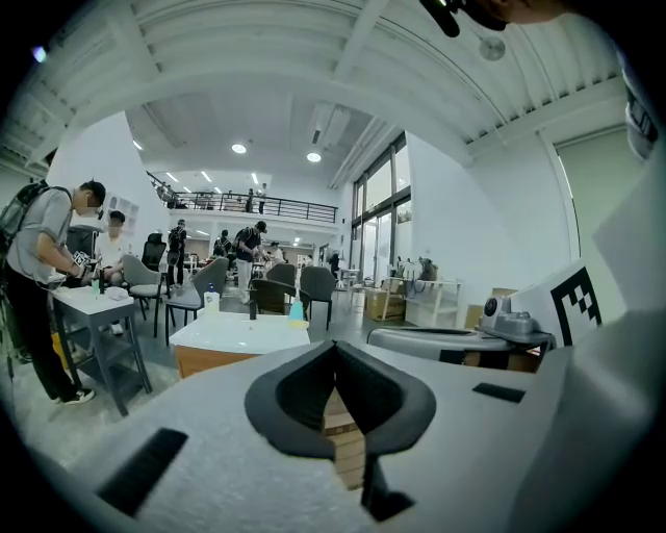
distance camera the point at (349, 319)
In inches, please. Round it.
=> 97
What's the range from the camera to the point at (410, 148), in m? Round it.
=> 2.65
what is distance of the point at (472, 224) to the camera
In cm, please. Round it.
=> 161
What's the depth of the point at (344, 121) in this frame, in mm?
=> 3638
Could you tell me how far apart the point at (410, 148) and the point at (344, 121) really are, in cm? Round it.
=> 235
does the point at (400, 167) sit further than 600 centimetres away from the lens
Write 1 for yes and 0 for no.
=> 0
